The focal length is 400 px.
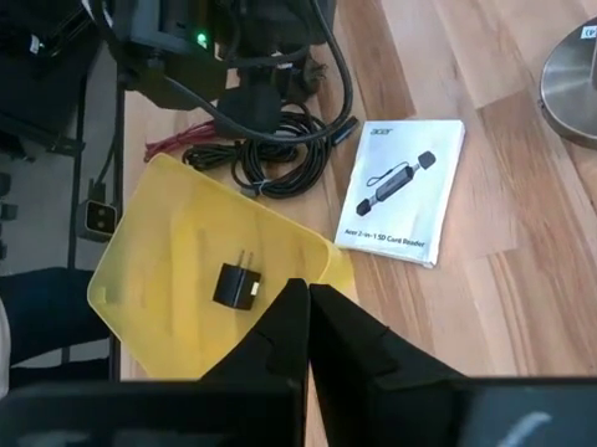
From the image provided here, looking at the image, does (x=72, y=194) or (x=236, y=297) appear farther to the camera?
(x=72, y=194)

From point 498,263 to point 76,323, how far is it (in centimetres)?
61.9

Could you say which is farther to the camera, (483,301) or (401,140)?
(401,140)

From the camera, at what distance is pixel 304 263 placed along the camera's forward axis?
382mm

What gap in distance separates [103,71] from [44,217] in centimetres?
109.7

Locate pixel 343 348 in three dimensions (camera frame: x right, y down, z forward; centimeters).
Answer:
(0.8, 2.1, 7.0)

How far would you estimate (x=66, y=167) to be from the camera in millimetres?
2696

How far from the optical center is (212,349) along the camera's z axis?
1.349 ft

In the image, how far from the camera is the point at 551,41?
0.324 meters

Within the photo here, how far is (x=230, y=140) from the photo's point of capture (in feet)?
1.560

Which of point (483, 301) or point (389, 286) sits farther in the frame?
point (389, 286)

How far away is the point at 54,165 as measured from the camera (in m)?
2.786

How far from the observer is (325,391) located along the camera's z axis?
3.34 inches

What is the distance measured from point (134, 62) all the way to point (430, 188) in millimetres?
233

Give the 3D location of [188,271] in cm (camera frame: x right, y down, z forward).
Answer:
(-12.6, 5.4, 45.4)

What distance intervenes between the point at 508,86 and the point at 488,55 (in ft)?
0.119

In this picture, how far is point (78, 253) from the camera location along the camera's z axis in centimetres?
236.8

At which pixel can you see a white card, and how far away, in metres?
(404,188), 0.339 metres

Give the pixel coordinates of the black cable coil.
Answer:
(273, 162)
